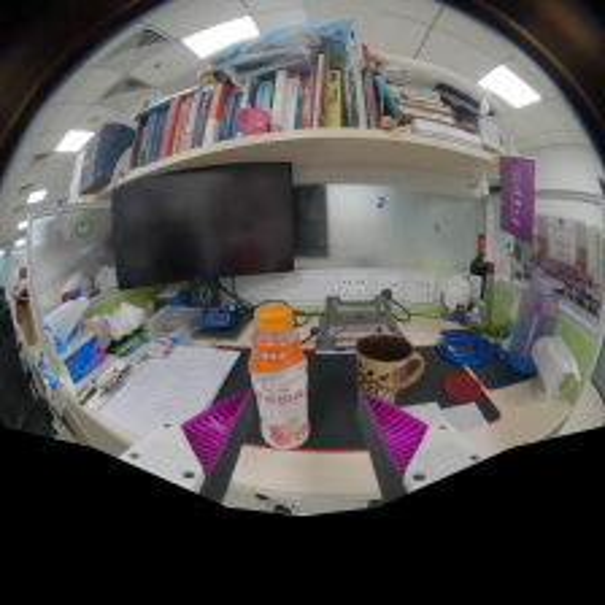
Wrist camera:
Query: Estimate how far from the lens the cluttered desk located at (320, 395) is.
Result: About 15.6 inches from the camera.
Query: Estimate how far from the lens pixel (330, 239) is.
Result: About 28.2 inches from the camera.
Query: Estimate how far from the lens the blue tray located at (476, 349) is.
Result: About 17.6 inches from the camera.
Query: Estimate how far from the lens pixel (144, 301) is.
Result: About 29.0 inches from the camera.
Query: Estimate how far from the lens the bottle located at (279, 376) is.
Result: About 9.4 inches from the camera.
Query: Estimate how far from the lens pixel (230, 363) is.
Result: About 19.3 inches from the camera.
